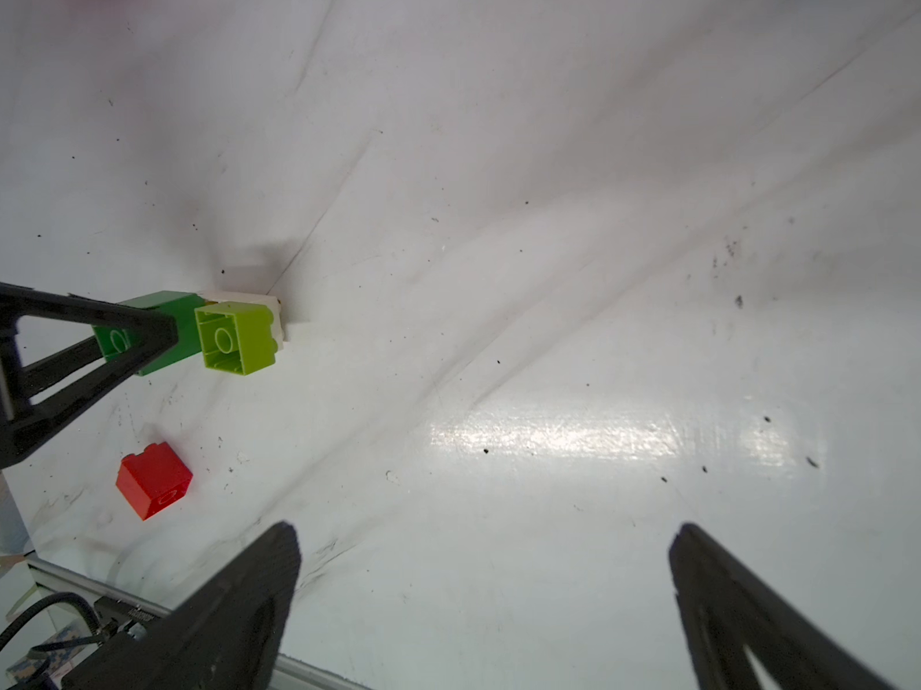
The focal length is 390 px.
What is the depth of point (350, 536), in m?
0.27
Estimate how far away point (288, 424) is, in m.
0.26
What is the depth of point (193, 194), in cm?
24.7
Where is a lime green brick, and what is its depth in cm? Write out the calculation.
Pixel: (234, 324)
Edge pixels: (201, 344), (270, 332)
Apparent span = √((270 - 201)² + (344 - 332)²) = 70 px
Real span ≈ 3.7 cm
Distance from the camera = focal length × real span / apparent span = 390 × 3.7 / 70 = 20.6 cm
